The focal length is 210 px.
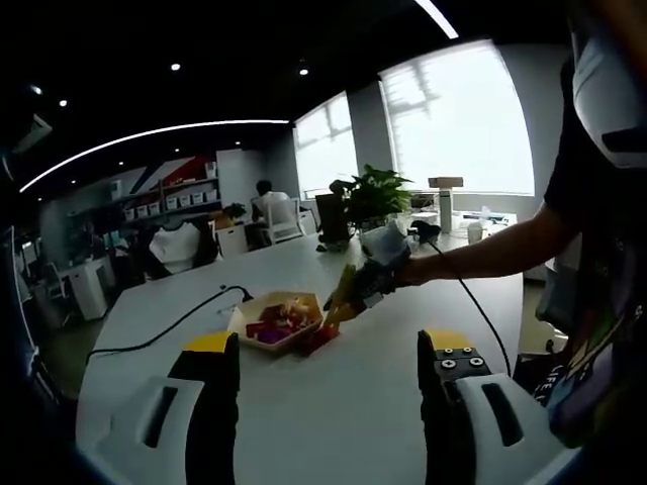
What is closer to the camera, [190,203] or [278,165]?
[190,203]

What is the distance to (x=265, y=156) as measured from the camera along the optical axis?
501.4 cm

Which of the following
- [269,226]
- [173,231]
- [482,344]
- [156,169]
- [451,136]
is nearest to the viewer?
[482,344]

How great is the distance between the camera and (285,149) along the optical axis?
4302mm

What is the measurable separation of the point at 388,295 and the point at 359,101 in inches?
117.39

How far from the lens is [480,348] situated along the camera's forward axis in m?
0.247

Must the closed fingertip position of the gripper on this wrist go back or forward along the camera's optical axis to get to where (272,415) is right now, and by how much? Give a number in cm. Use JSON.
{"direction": "forward", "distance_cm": 7.4}

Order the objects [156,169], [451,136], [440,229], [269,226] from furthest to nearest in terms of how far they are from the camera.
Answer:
[156,169] → [269,226] → [451,136] → [440,229]

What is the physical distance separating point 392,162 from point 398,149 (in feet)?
0.625

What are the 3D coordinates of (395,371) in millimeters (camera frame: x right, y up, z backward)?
(98, -192, -259)

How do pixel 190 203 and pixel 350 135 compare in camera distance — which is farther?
pixel 190 203

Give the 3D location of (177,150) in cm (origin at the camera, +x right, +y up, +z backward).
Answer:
(-348.7, 207.8, -363.4)

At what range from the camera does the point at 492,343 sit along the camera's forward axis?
245 mm

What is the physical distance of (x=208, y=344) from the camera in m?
0.089

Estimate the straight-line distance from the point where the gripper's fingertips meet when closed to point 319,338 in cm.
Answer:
26.0

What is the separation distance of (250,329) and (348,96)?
3.310 meters

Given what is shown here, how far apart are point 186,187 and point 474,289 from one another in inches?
202.66

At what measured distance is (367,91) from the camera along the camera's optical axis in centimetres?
239.6

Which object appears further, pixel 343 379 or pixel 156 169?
pixel 156 169

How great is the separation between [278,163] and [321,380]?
16.136 feet

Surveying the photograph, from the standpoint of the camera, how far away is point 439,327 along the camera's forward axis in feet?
1.086

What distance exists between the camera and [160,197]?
346.4 centimetres

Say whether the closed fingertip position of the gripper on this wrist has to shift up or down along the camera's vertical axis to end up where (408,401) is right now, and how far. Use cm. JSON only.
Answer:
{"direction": "down", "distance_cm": 15.4}

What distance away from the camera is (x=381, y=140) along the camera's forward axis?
98.35 inches

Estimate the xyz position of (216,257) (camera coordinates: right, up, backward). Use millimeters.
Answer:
(-605, -90, -1031)

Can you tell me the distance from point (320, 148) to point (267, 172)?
212.1 centimetres

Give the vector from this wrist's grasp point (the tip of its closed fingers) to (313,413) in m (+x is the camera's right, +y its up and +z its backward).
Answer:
(-0.017, -0.170, -0.078)
